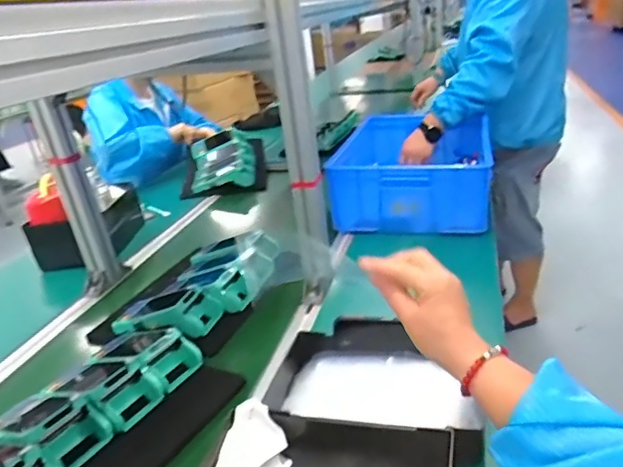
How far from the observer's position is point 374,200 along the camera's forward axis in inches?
43.34

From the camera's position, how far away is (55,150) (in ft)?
3.120

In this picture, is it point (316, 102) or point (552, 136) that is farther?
point (316, 102)

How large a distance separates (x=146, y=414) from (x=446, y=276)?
0.453 m

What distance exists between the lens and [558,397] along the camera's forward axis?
357 millimetres

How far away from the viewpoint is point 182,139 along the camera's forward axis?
172.4cm

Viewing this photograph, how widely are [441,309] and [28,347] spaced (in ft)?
2.545

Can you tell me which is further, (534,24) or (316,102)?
(316,102)

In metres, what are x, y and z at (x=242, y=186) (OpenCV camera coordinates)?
(-0.194, -0.131, 1.505)

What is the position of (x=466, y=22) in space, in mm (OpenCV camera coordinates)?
(428, -578, 1433)

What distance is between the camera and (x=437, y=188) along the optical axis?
1026mm

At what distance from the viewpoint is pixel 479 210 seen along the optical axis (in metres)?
1.036

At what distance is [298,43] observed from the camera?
771 millimetres

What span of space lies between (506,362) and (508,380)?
0.015m

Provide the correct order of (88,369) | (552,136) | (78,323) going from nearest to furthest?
(88,369), (78,323), (552,136)

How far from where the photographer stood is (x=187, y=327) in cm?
83.2

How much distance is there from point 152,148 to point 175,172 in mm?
116

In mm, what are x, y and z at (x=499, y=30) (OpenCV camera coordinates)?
(465, -499, 1276)

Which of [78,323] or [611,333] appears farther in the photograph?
[611,333]

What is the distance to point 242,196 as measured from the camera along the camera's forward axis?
1.510 m

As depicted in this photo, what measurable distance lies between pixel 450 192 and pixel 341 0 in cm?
151.1

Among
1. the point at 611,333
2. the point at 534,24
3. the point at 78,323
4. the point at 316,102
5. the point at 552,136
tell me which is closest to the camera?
the point at 78,323

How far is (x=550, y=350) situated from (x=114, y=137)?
5.643 ft
